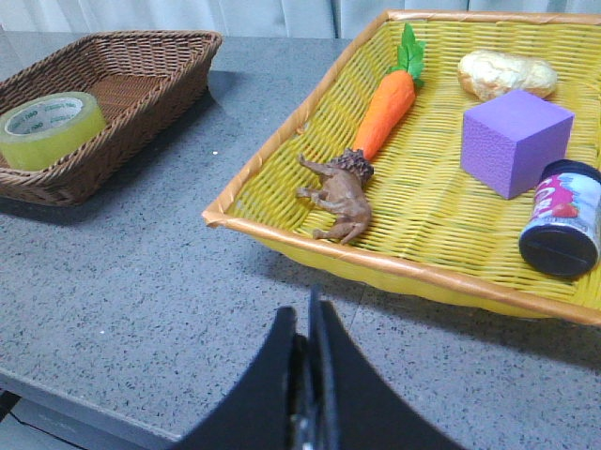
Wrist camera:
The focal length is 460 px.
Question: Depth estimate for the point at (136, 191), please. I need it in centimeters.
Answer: 48.5 centimeters

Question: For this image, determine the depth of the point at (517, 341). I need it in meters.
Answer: 0.302 meters

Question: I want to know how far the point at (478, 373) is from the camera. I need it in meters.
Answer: 0.289 meters

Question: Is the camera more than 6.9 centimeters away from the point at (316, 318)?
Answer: yes

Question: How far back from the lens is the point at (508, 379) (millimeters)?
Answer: 284 millimeters

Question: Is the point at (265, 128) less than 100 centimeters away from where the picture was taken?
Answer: yes

